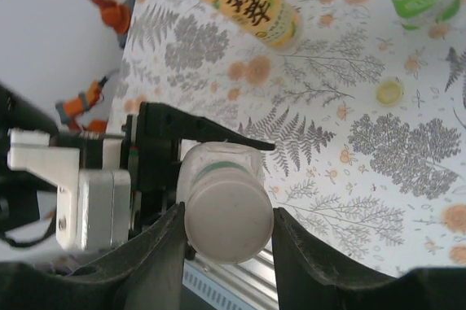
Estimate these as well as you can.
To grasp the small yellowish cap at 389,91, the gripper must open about 31 mm.
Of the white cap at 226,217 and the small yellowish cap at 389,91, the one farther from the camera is the small yellowish cap.
